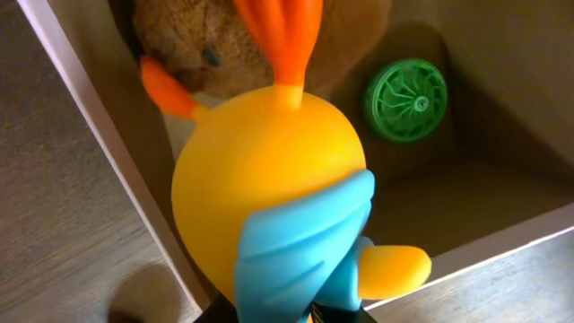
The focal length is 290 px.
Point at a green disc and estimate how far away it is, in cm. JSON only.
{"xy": [405, 104], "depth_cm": 17.8}
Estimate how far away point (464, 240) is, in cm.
13.5
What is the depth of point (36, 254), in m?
0.204
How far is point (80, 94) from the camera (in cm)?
8.8
